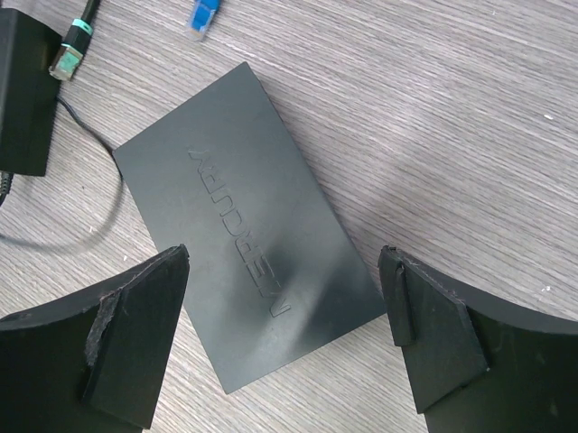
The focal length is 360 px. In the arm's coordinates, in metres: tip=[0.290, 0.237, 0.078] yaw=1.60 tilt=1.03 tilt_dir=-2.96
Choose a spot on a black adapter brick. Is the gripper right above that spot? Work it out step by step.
Black adapter brick: at (29, 44)
Going straight down, the gripper lands at: (301, 260)
Error right in the picture: about -0.193 m
Error up in the picture: about 0.147 m
Picture right, in the arm's axes = (cos(yaw), sin(yaw)) = (cos(1.60), sin(1.60)) = (-0.029, 1.000)
Picture up, in the arm's axes = (-sin(yaw), cos(yaw)) = (-1.000, -0.029)
Move = error right * picture right + error up * picture up = -0.193 * (-0.029, 1.000) + 0.147 * (-1.000, -0.029) = (-0.141, -0.197) m
Target = tip + move = (0.290, 0.237) + (-0.141, -0.197) = (0.149, 0.040) m
Length of the move = sqrt((-0.141)^2 + (-0.197)^2) = 0.242 m
Lined up (within 0.02 m)? 0.242 >= 0.02, so no
